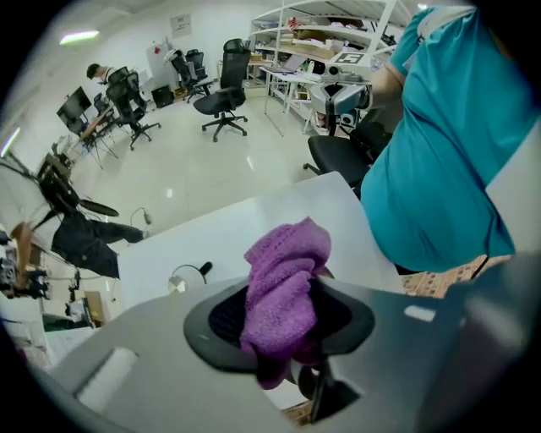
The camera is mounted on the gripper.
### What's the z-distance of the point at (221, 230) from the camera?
Roughly 30.6 centimeters

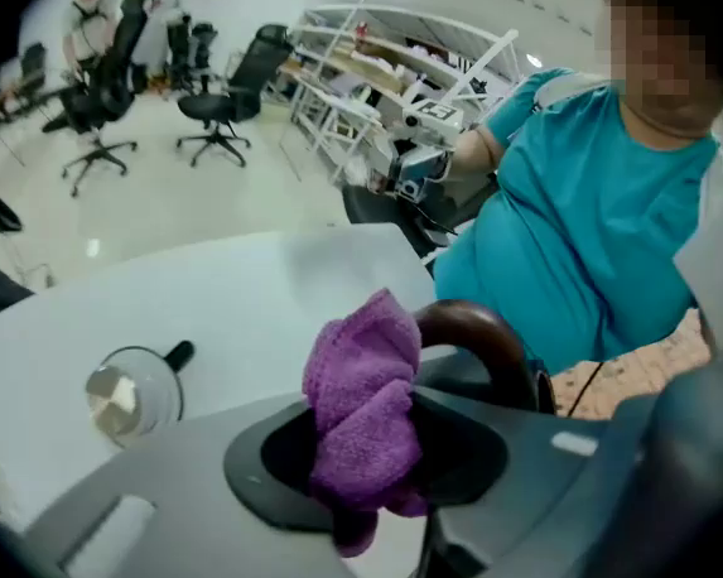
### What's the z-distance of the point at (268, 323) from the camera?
Roughly 21.2 centimeters

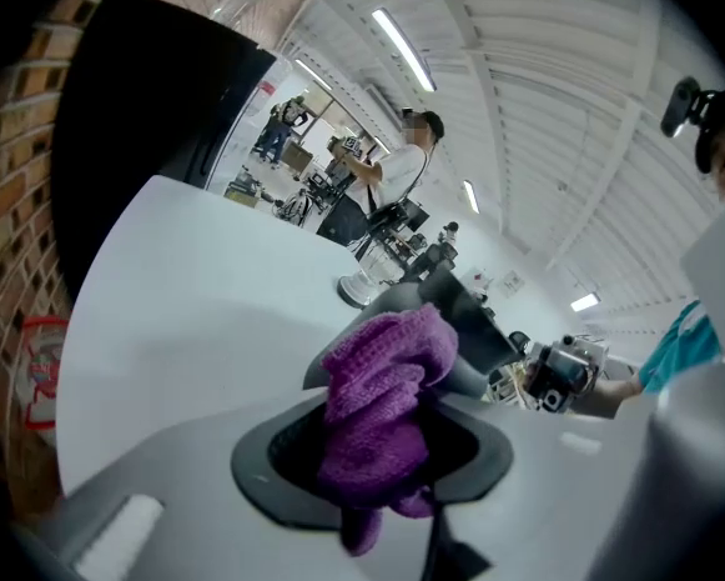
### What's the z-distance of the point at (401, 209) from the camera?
Roughly 109.3 centimeters

